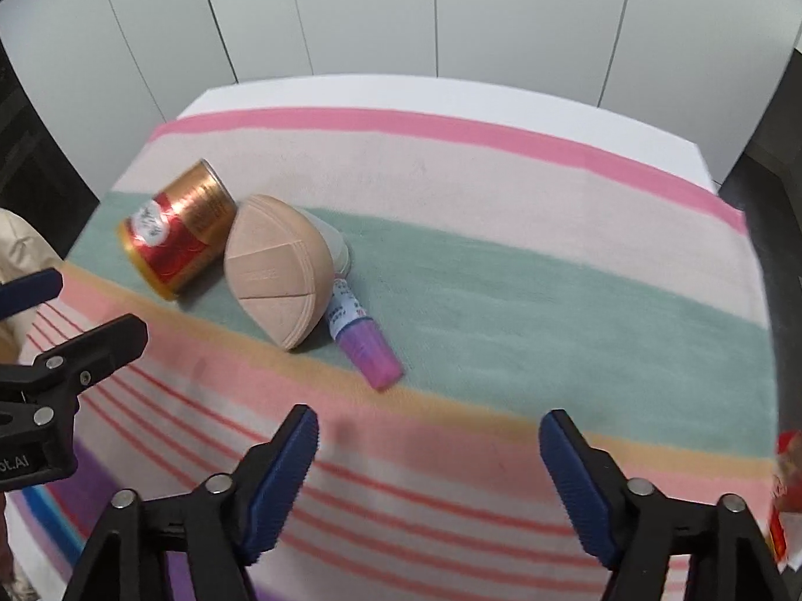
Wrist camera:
The striped cloth or the pink cap: which one is farther away from the camera? Reply in plain English.
Answer: Comparing the striped cloth with the pink cap, the object at greater depth is the striped cloth.
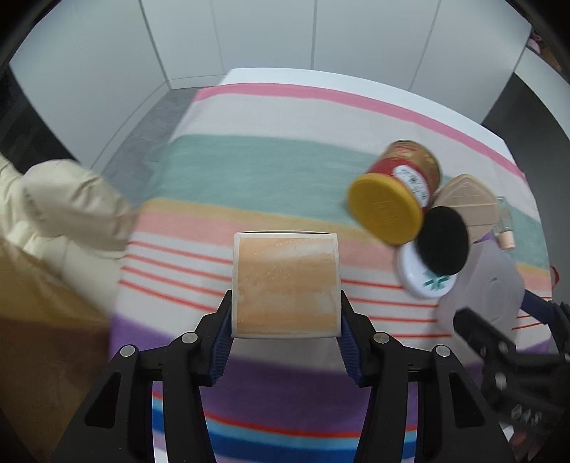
The striped cloth or the cardboard box: which one is farther away from the camera? Reply in plain English.
Answer: Comparing the striped cloth with the cardboard box, the object at greater depth is the striped cloth.
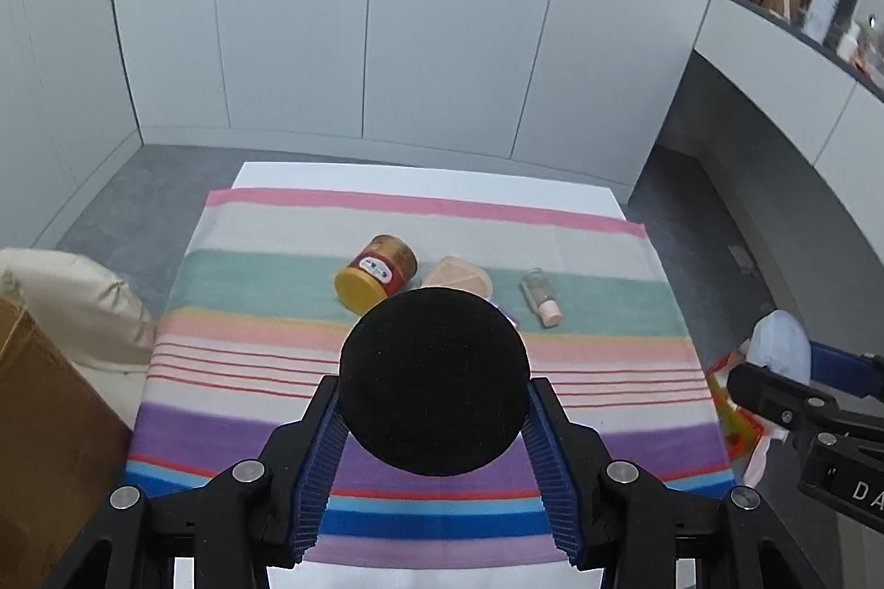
The striped cloth or the round black disc: which one is farther away from the camera? Reply in plain English.
Answer: Comparing the striped cloth with the round black disc, the object at greater depth is the striped cloth.
